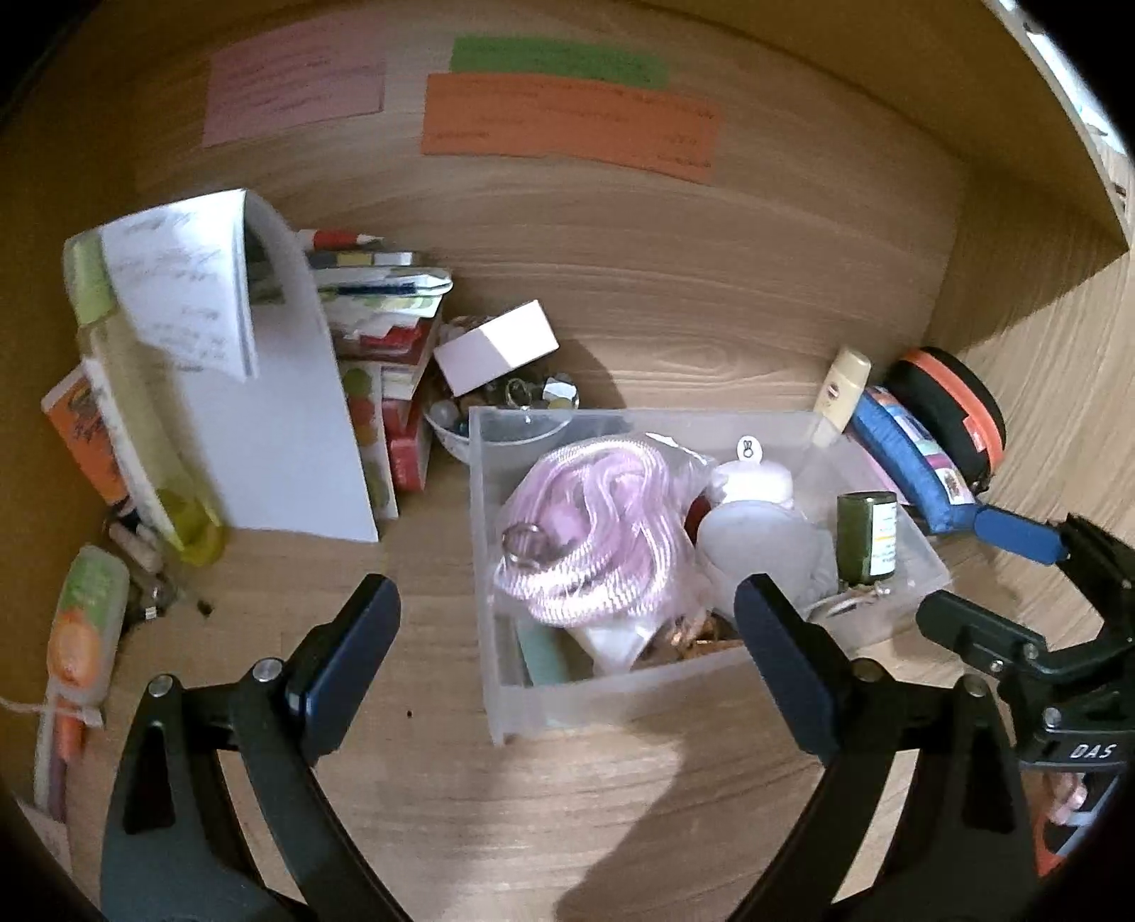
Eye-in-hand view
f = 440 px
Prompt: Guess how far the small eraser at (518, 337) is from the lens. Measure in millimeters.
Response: 251

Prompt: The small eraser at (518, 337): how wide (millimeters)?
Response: 32

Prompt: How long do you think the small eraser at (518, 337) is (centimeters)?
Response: 7.0

